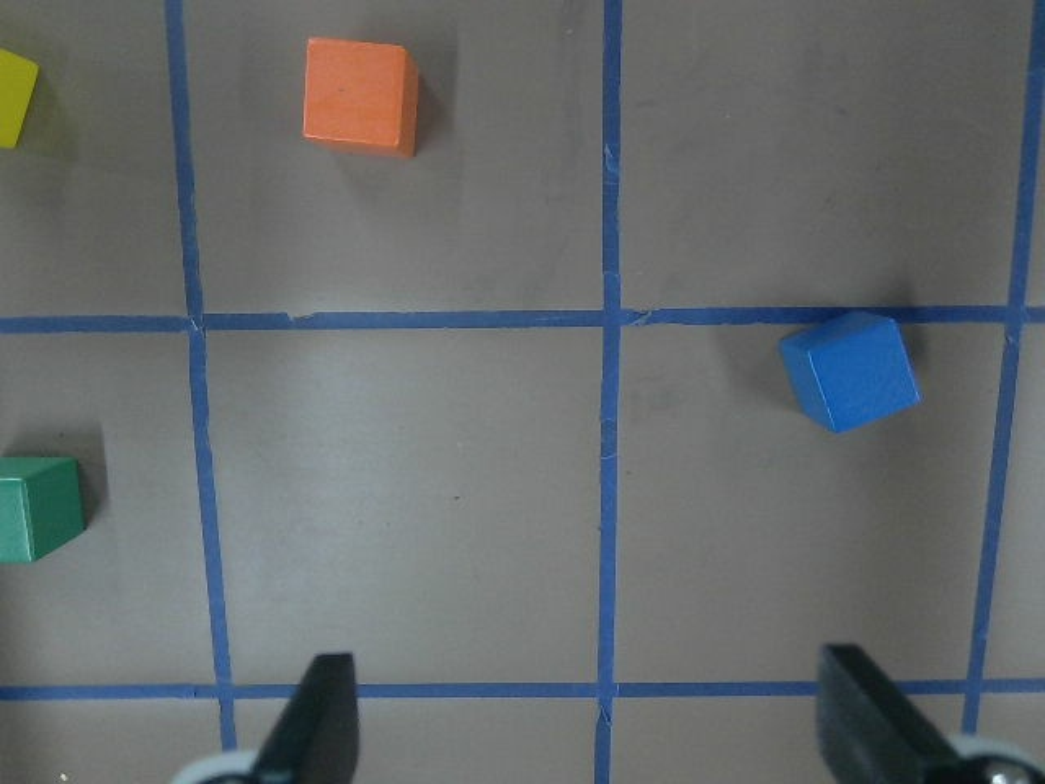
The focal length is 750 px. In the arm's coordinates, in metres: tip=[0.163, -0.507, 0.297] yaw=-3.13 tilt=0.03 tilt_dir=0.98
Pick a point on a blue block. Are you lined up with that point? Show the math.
Blue block: pixel (846, 366)
Where the gripper would land: (555, 432)
Offset right in the image ≈ 0.153 m
Offset up in the image ≈ 0.041 m
Image right, in the arm's axes = (cos(yaw), sin(yaw)) = (cos(-3.13), sin(-3.13)) = (-1.000, -0.012)
Image up, in the arm's axes = (-sin(yaw), cos(yaw)) = (0.012, -1.000)
Move = offset right × image right + offset up × image up = 0.153 × (-1.000, -0.012) + 0.041 × (0.012, -1.000) = (-0.153, -0.043) m
New position = tip + move = (0.163, -0.507) + (-0.153, -0.043) = (0.010, -0.550) m
Distance to move = √((-0.153)² + (-0.043)²) = 0.159 m
Lined up (within 0.02 m)? 0.159 ≥ 0.02, so no
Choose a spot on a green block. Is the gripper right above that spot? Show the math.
Green block: pixel (41, 510)
Where the gripper would land: (555, 432)
Offset right in the image ≈ -0.292 m
Offset up in the image ≈ -0.034 m
Image right, in the arm's axes = (cos(yaw), sin(yaw)) = (cos(-3.13), sin(-3.13)) = (-1.000, -0.012)
Image up, in the arm's axes = (-sin(yaw), cos(yaw)) = (0.012, -1.000)
Move = offset right × image right + offset up × image up = -0.292 × (-1.000, -0.012) + (-0.034) × (0.012, -1.000) = (0.292, 0.038) m
New position = tip + move = (0.163, -0.507) + (0.292, 0.038) = (0.455, -0.469) m
Distance to move = √(0.292² + 0.038²) = 0.294 m
Lined up (within 0.02 m)? 0.294 ≥ 0.02, so no
